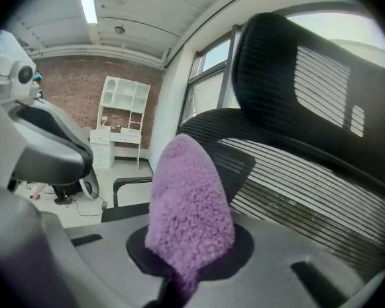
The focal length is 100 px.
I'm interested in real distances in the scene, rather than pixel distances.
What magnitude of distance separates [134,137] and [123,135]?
0.745 ft

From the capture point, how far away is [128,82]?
1.745 meters

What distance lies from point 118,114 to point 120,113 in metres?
0.036

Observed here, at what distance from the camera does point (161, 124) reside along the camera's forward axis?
5.848 feet

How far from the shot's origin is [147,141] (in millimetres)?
2637

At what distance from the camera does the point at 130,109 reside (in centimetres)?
197.6

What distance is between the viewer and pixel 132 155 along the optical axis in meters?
2.471

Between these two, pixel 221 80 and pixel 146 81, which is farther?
pixel 146 81

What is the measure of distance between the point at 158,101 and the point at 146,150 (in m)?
1.374

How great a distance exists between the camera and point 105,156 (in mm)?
1610

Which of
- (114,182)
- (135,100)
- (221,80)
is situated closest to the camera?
(114,182)

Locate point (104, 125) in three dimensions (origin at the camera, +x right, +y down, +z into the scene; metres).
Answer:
(-2.076, -0.681, 1.853)

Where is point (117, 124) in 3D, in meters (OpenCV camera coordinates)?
(-1.862, -0.727, 2.068)

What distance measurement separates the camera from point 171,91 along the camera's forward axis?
1512 mm

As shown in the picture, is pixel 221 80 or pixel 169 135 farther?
pixel 169 135

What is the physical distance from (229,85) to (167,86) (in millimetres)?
1416

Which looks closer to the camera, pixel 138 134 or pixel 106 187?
pixel 106 187

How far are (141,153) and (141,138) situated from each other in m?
0.428

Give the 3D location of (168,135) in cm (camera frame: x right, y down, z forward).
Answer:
(-42.2, -33.0, 172.4)

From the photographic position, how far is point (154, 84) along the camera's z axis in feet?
7.415

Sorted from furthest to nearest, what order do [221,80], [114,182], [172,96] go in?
1. [172,96]
2. [221,80]
3. [114,182]

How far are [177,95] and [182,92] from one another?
12.6 centimetres

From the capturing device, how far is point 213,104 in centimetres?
123.8
